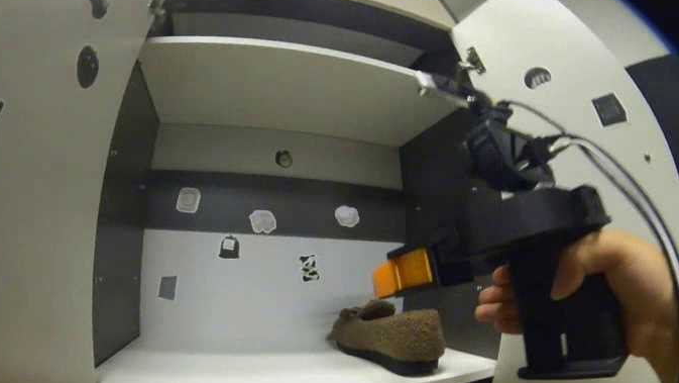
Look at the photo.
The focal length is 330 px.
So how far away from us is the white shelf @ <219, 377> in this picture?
Approximately 10.3 in.
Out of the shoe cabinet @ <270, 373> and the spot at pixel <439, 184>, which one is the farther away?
The spot at pixel <439, 184>.
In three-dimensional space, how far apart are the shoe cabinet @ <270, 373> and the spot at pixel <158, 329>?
Approximately 9.3 in.
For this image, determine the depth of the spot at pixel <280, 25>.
Approximately 19.9 in.
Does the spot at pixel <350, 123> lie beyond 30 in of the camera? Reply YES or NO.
NO.
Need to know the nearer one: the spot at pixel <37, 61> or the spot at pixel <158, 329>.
The spot at pixel <37, 61>.
